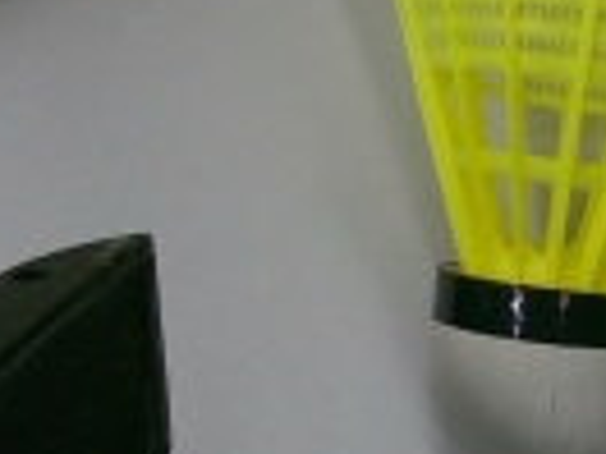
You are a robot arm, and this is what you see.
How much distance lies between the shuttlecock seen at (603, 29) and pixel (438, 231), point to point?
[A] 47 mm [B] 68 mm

[A]

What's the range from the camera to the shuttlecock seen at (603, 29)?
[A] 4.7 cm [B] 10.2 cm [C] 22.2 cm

[B]

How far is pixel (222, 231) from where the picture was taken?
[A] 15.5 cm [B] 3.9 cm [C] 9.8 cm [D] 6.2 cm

[A]

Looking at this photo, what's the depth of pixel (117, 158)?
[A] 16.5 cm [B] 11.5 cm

[A]

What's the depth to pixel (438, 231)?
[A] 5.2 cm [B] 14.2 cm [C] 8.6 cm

[B]

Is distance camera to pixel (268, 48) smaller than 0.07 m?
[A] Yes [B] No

[B]

